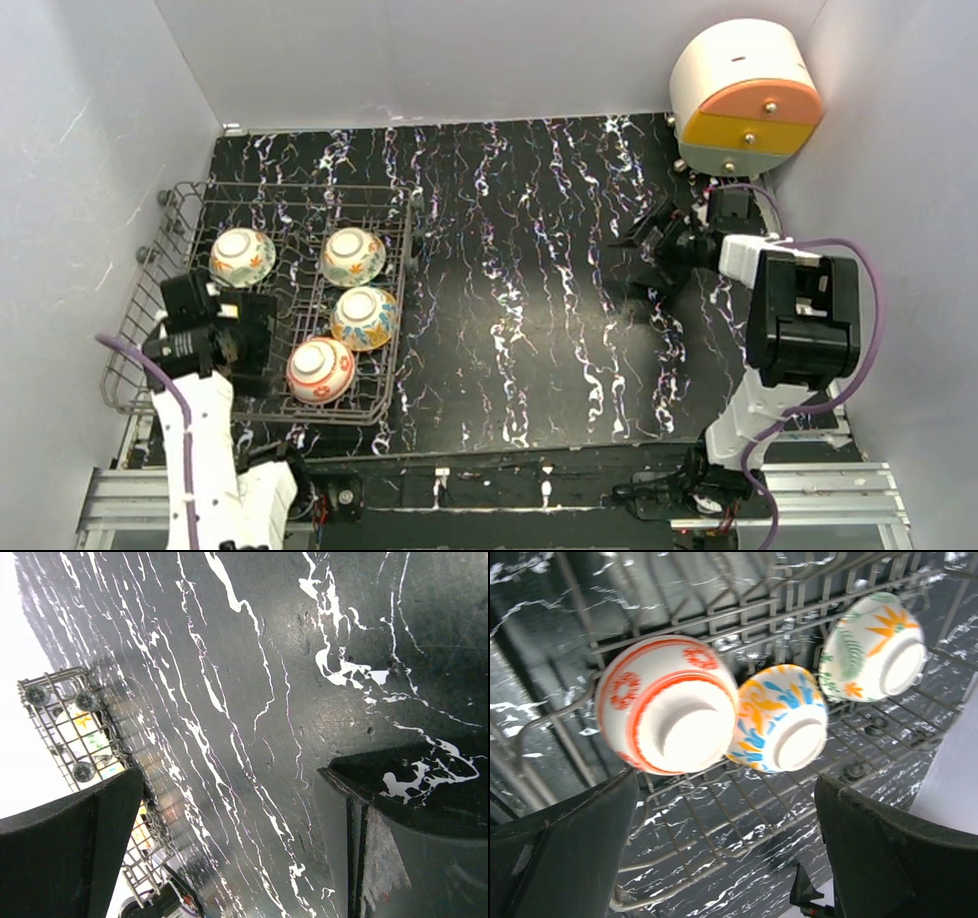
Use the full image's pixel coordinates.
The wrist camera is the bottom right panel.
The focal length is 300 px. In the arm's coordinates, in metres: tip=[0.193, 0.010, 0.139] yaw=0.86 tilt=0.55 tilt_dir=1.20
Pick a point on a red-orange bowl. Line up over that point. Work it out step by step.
Red-orange bowl: pixel (669, 716)
Spot straight below the gripper: (681, 718)
Offset right in the picture: about -0.006 m
Offset up in the picture: about -0.001 m
Picture right, in the arm's axes = (cos(yaw), sin(yaw)) = (cos(0.86), sin(0.86)) = (0.652, 0.758)
Picture up, in the arm's axes = (-sin(yaw), cos(yaw)) = (-0.758, 0.652)
Move = offset right * picture right + offset up * picture up = -0.006 * (0.652, 0.758) + (-0.001) * (-0.758, 0.652) = (-0.003, -0.005) m
Target = tip + move = (0.193, 0.010) + (-0.003, -0.005) = (0.190, 0.005) m
Distance to move = sqrt((-0.003)^2 + (-0.005)^2) = 0.006 m
Lined up before moving (within 0.02 m)? 0.006 < 0.02, so yes
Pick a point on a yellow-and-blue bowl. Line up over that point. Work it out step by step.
Yellow-and-blue bowl: pixel (780, 727)
Spot straight below the gripper: (681, 718)
Offset right in the picture: about 0.090 m
Offset up in the picture: about -0.049 m
Picture right, in the arm's axes = (cos(yaw), sin(yaw)) = (cos(0.86), sin(0.86)) = (0.652, 0.758)
Picture up, in the arm's axes = (-sin(yaw), cos(yaw)) = (-0.758, 0.652)
Move = offset right * picture right + offset up * picture up = 0.090 * (0.652, 0.758) + (-0.049) * (-0.758, 0.652) = (0.096, 0.036) m
Target = tip + move = (0.193, 0.010) + (0.096, 0.036) = (0.289, 0.046) m
Distance to move = sqrt(0.096^2 + 0.036^2) = 0.103 m
Lined up before moving (within 0.02 m)? 0.103 >= 0.02, so no
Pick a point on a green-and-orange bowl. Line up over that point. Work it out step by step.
Green-and-orange bowl: pixel (871, 660)
Spot straight below the gripper: (681, 718)
Offset right in the picture: about 0.195 m
Offset up in the picture: about -0.012 m, ignoring height (the point only appears above the landing spot because of the viewpoint)
Picture right, in the arm's axes = (cos(yaw), sin(yaw)) = (cos(0.86), sin(0.86)) = (0.652, 0.758)
Picture up, in the arm's axes = (-sin(yaw), cos(yaw)) = (-0.758, 0.652)
Move = offset right * picture right + offset up * picture up = 0.195 * (0.652, 0.758) + (-0.012) * (-0.758, 0.652) = (0.136, 0.140) m
Target = tip + move = (0.193, 0.010) + (0.136, 0.140) = (0.329, 0.150) m
Distance to move = sqrt(0.136^2 + 0.140^2) = 0.195 m
Lined up before moving (within 0.02 m)? 0.195 >= 0.02, so no
